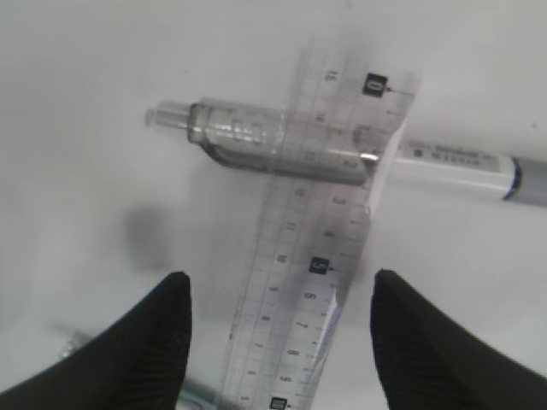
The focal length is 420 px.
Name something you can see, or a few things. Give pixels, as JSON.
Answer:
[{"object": "short clear flat plastic ruler", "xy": [316, 257]}, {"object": "transparent grey pen", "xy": [273, 149]}]

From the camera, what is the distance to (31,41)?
0.11m

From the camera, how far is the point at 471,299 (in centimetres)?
12.9

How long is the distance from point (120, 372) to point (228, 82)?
0.236ft

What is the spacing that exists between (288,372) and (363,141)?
76mm

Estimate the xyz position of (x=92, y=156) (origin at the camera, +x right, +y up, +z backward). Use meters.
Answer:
(-0.051, 0.010, -0.119)

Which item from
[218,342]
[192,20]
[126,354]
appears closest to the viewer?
[126,354]

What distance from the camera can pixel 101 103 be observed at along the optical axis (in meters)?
0.11

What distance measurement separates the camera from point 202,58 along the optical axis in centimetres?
10.8

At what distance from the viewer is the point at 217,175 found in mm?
119

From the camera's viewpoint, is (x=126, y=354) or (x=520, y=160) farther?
(x=520, y=160)

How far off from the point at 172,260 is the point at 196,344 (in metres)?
0.03

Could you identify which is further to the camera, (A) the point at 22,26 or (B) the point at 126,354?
(A) the point at 22,26

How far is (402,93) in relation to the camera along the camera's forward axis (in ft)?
0.36

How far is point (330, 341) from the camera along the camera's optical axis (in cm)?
13.2

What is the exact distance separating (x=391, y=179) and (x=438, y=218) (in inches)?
0.79

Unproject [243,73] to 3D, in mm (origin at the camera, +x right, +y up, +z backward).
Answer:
(-8, 31, -109)

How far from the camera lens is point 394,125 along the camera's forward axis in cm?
10.8
